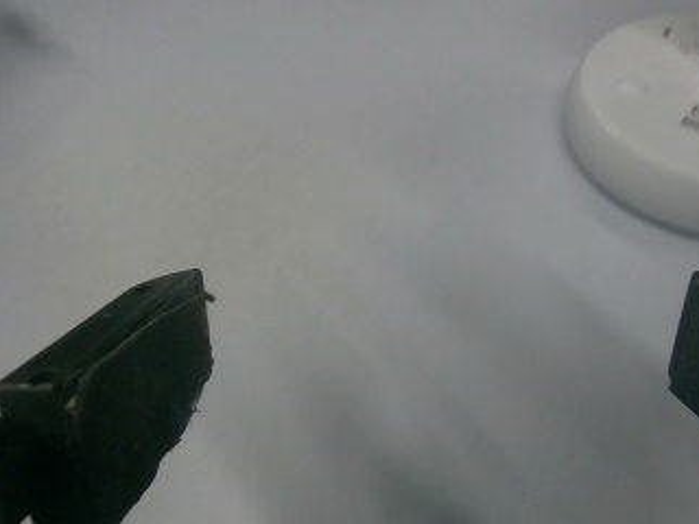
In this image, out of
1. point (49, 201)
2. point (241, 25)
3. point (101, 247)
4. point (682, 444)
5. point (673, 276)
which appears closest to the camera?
point (682, 444)

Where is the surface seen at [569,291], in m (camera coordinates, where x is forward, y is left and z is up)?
(0.163, -0.078, -0.011)

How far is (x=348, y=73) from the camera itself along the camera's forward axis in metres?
0.260

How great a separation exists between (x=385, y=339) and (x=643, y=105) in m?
0.131

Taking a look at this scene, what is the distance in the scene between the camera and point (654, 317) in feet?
0.499

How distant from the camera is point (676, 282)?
15.9cm

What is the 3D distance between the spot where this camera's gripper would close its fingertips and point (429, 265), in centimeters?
6.9

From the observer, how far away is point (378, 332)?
0.544 ft

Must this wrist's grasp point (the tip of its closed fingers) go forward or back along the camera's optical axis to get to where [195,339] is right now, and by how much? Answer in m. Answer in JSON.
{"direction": "back", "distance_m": 0.027}

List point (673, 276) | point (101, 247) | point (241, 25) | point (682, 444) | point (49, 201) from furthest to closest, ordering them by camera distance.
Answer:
1. point (241, 25)
2. point (49, 201)
3. point (101, 247)
4. point (673, 276)
5. point (682, 444)

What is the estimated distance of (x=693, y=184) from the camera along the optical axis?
150mm

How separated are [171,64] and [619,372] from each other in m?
0.284

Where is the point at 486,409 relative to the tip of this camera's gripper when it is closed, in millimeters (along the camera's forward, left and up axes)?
(33, -24, -39)

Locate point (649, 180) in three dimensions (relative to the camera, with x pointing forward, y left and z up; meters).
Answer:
(0.160, -0.107, 0.029)

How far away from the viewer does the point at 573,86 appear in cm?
19.2

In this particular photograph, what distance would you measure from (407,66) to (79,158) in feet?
0.573

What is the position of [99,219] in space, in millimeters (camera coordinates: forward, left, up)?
(220, 110, 19)

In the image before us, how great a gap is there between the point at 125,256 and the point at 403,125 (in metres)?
0.136

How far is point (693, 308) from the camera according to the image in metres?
0.077

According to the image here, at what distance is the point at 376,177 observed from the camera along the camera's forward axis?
210 millimetres

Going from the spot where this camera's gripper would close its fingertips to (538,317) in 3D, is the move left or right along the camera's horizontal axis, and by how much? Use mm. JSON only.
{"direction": "right", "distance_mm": 47}

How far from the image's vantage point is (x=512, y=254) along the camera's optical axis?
17.6cm

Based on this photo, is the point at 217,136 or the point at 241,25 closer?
the point at 217,136

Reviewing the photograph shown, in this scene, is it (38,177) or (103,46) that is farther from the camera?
(103,46)

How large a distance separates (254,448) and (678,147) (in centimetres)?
17.5

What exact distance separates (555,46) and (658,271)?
149 millimetres

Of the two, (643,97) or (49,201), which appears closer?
(643,97)
